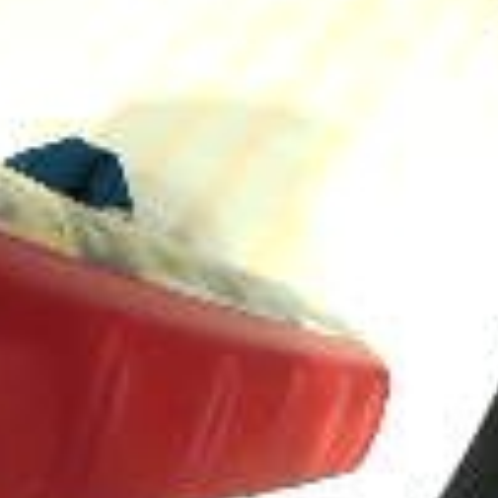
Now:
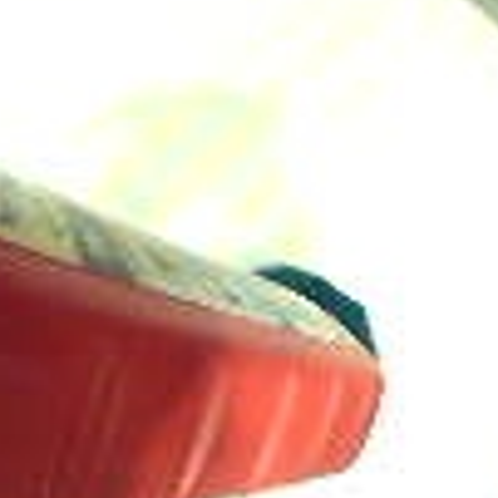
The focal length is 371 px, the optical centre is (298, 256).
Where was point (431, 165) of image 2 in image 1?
[261, 30]
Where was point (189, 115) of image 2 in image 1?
[7, 41]
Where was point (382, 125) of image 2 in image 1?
[200, 4]
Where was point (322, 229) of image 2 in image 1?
[123, 111]
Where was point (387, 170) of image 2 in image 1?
[203, 42]
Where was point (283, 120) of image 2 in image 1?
[91, 22]
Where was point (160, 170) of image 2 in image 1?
out of view
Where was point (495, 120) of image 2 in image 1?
out of view
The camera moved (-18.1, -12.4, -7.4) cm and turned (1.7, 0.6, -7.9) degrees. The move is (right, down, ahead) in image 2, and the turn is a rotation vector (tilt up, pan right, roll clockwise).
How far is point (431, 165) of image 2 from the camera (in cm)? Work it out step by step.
In image 1: (261, 30)
Lens distortion: too large to triangulate
Depth ≈ 45.0 cm
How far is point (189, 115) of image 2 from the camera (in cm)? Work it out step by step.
In image 1: (7, 41)
Lens distortion: too large to triangulate
Depth ≈ 39.5 cm
